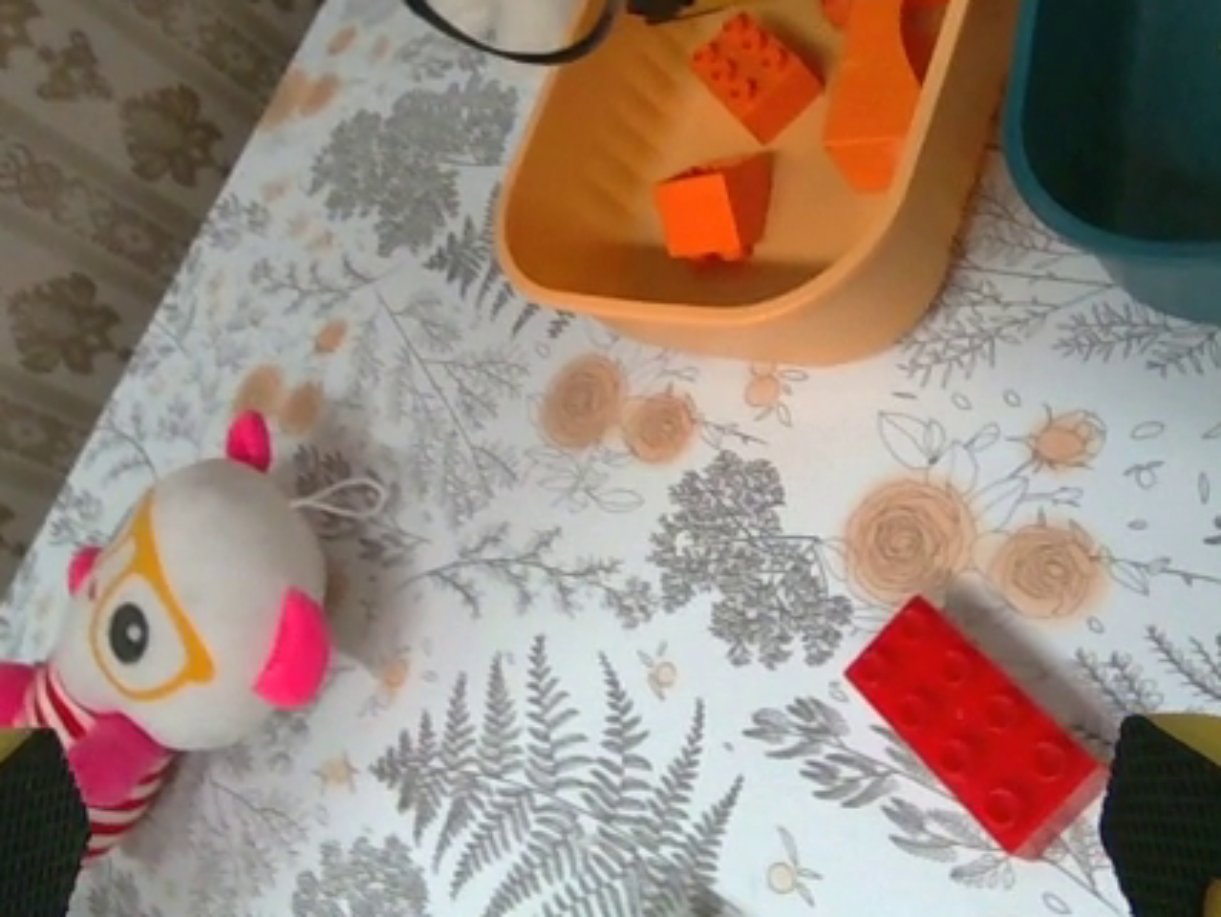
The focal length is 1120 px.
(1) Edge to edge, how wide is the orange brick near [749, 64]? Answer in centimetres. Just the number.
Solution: 3.1
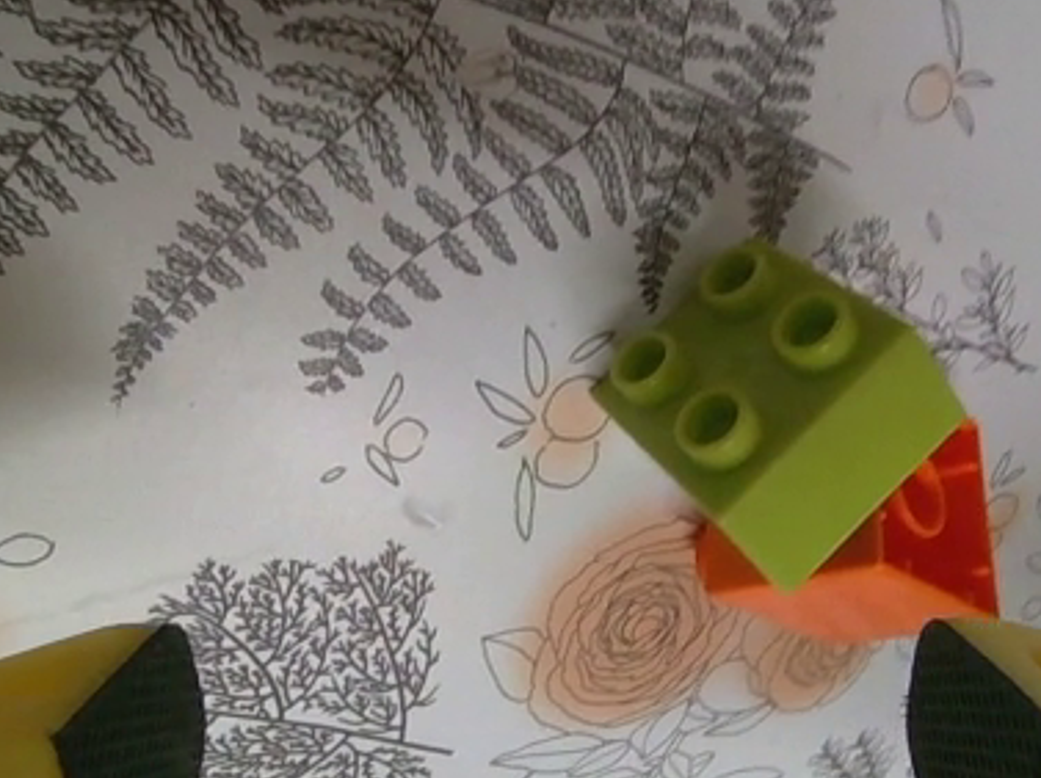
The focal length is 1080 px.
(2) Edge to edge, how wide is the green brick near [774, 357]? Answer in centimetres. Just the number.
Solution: 3.6
